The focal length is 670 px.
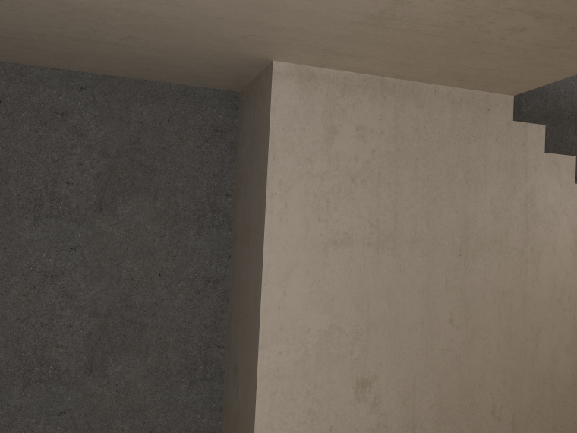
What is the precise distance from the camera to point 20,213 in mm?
4099

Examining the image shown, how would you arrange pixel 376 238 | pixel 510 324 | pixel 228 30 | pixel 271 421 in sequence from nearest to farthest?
pixel 228 30 → pixel 271 421 → pixel 376 238 → pixel 510 324

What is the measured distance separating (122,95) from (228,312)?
1.55 m

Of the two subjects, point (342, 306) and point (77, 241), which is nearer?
point (342, 306)

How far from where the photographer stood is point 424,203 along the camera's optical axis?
13.3 feet

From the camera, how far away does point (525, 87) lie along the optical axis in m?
4.07

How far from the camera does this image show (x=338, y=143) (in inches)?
153

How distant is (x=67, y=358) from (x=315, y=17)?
2543 millimetres

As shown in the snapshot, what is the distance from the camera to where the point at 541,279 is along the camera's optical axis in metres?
4.28

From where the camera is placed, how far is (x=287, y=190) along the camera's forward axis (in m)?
3.78

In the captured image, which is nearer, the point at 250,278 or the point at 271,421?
the point at 271,421

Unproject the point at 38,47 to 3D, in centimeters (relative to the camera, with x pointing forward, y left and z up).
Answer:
(378, 139, 94)

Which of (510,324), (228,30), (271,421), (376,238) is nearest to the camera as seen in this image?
(228,30)

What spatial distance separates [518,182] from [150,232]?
2.37 meters

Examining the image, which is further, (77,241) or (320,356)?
(77,241)

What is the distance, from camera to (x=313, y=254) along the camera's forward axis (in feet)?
12.5

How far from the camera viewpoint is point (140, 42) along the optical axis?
11.8 ft

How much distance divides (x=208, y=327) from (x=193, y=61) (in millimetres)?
1697

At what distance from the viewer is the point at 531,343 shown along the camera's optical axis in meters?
4.23

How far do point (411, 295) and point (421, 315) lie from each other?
0.14 metres

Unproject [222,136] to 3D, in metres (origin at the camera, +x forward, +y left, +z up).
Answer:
(4.50, 0.44, 0.53)

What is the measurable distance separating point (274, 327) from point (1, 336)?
1.66 m

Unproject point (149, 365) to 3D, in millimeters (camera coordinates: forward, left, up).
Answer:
(4290, 881, -945)
